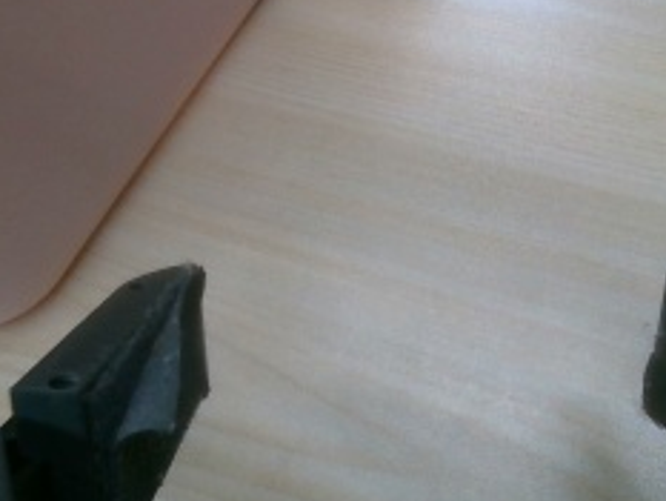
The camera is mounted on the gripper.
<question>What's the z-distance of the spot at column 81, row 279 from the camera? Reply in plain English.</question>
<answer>From the lens, the spot at column 81, row 279 is about 14.8cm away.</answer>
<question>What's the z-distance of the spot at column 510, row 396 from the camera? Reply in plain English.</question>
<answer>From the lens, the spot at column 510, row 396 is about 12.4cm away.</answer>
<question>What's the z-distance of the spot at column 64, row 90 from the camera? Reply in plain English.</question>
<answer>From the lens, the spot at column 64, row 90 is about 12.9cm away.</answer>
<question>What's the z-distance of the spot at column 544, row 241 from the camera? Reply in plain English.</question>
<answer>From the lens, the spot at column 544, row 241 is about 13.9cm away.</answer>
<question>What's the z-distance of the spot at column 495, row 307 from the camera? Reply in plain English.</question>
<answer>From the lens, the spot at column 495, row 307 is about 13.3cm away.</answer>
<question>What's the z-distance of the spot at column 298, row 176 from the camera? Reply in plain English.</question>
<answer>From the lens, the spot at column 298, row 176 is about 15.6cm away.</answer>
